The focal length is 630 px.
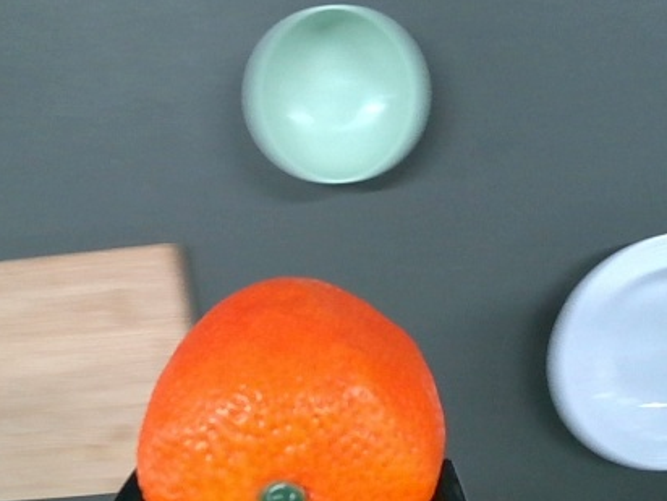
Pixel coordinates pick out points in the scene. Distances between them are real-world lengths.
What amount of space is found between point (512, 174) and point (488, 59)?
3.91 inches

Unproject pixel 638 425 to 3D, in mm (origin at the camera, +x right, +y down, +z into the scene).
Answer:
(282, 162, 568)

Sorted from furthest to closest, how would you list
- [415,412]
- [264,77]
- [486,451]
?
[486,451], [264,77], [415,412]

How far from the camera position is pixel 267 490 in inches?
4.68

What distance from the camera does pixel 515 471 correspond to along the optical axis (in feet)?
1.968

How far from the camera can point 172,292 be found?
571mm

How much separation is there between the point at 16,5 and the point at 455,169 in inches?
15.90

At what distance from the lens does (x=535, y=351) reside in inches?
22.76

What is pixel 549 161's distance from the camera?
54.7 centimetres

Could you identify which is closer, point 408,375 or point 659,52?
point 408,375

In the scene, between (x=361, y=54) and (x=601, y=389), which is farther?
(x=601, y=389)

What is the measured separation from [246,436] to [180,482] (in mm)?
17

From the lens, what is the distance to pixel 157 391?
0.440 ft

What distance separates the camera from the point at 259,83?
0.507 m

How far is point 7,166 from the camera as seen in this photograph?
571mm

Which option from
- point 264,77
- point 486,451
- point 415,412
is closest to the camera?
point 415,412

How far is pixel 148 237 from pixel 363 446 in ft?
1.610

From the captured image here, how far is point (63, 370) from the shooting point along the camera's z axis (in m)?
0.588

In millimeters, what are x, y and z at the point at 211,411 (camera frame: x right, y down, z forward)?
(-24, 31, 121)

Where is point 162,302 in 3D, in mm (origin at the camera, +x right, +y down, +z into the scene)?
(-156, 48, 573)

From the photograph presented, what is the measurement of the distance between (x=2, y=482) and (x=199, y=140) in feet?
1.296

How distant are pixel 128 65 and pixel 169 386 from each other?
0.483 meters

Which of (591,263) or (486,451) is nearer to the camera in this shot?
(591,263)
